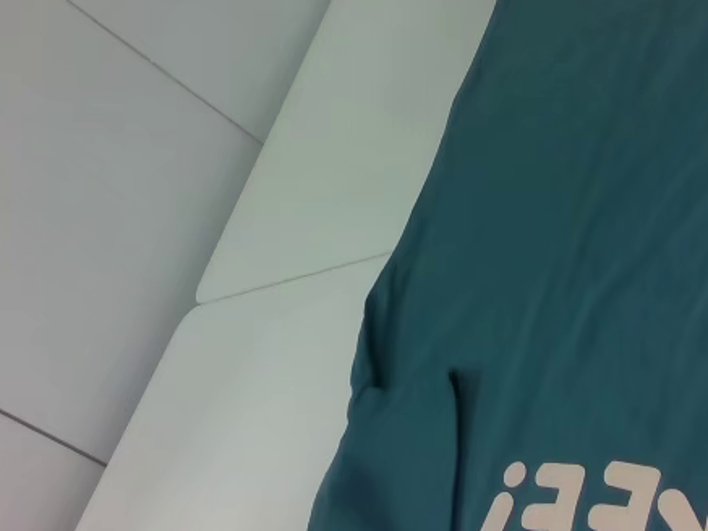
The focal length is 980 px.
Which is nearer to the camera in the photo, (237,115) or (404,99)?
(404,99)

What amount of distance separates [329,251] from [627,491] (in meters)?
0.405

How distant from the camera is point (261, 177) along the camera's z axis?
3.395 ft

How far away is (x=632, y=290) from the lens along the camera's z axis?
499 mm

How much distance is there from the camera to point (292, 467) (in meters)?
0.668

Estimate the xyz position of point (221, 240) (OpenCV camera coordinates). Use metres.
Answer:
(-0.139, -0.026, 1.023)

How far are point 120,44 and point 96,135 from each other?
0.105m

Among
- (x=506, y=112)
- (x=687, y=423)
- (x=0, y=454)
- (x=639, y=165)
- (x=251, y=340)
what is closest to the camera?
(x=687, y=423)

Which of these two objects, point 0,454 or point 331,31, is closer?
point 0,454

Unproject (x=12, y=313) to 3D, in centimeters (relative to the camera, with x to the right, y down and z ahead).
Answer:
(-32.7, 4.5, 94.2)

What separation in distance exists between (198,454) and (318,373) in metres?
0.149

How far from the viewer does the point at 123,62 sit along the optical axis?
1.032m

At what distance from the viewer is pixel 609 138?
0.582 meters

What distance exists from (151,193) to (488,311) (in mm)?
548

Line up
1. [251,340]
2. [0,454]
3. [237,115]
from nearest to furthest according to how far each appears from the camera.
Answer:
[251,340]
[0,454]
[237,115]

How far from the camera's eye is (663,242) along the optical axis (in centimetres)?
49.9

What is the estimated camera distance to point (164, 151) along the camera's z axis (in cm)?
104.8

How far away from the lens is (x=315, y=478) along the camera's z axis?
2.098 feet

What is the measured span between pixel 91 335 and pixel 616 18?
0.598 m

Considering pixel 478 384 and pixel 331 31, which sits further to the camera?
pixel 331 31

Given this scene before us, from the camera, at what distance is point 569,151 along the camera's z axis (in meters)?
0.607

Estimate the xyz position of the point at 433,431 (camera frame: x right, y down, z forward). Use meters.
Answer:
(0.045, 0.094, 0.563)

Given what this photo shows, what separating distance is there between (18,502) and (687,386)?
69.4 centimetres
